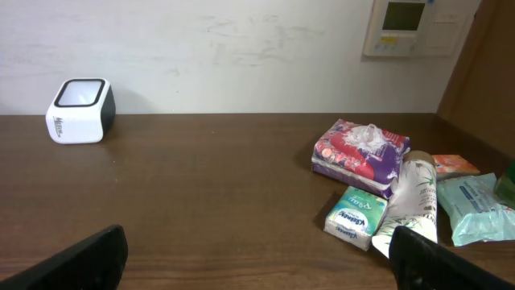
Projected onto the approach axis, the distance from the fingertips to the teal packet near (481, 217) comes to 17.3 centimeters.
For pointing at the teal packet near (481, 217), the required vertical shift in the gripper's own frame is down.
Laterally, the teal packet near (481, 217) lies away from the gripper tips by 26.7 centimeters right.
